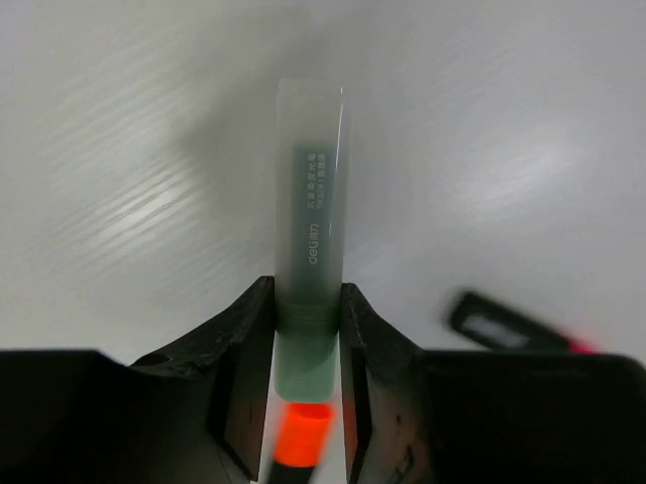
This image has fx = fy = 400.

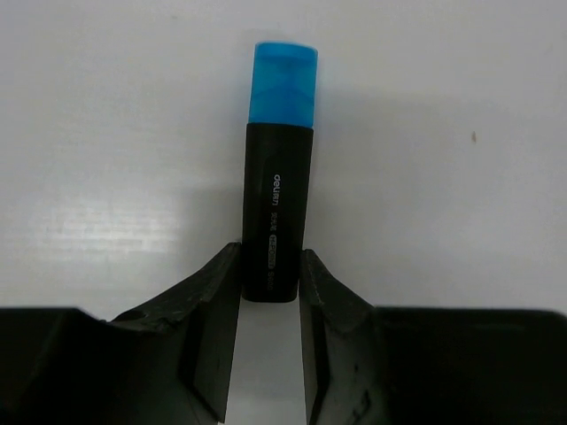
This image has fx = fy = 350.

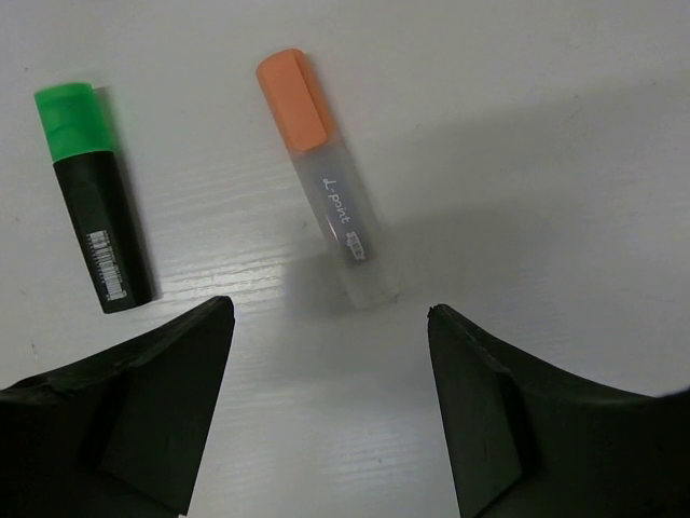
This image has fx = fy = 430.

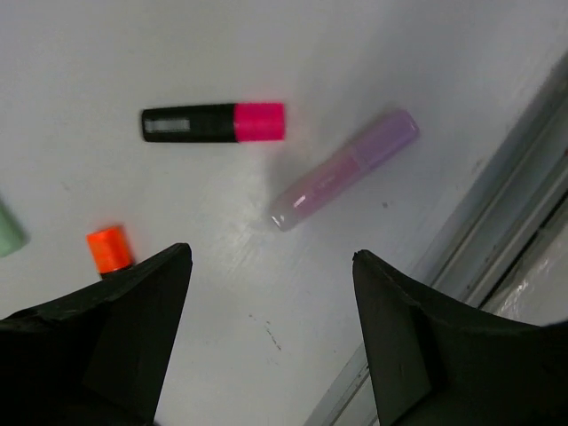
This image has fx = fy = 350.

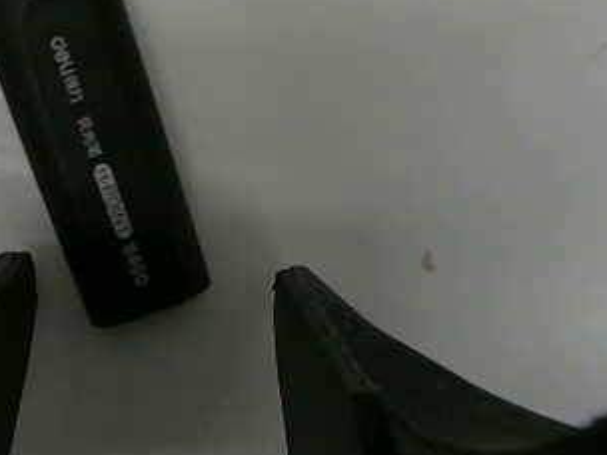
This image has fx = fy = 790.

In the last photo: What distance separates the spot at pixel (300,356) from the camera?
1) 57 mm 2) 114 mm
2
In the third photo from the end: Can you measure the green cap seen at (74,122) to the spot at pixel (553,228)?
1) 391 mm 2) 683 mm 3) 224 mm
3
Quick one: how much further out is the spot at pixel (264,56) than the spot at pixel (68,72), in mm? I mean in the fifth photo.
23 mm
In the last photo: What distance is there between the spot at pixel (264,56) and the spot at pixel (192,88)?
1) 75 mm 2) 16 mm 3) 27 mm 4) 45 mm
2
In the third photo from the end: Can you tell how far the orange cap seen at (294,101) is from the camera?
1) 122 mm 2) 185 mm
2
